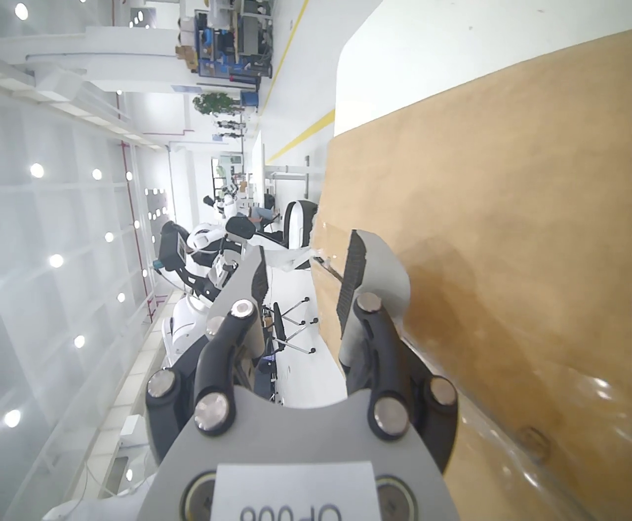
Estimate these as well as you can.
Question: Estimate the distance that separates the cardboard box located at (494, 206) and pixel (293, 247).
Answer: 2.24 m

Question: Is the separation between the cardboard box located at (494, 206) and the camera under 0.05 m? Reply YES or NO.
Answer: NO

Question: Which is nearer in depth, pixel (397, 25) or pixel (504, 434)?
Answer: pixel (504, 434)

